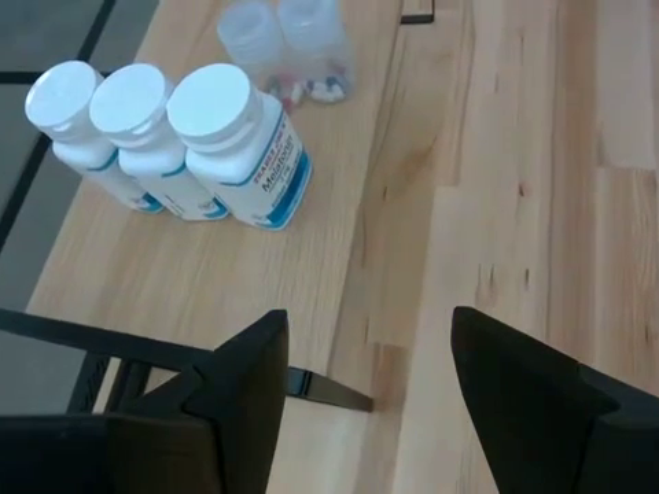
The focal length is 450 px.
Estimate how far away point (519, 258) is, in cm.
36.3
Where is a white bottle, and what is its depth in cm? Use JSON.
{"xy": [249, 162], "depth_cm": 20.0}
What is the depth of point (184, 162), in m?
0.211
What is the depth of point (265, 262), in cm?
24.7
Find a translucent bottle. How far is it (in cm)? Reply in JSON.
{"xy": [249, 32], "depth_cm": 24.2}
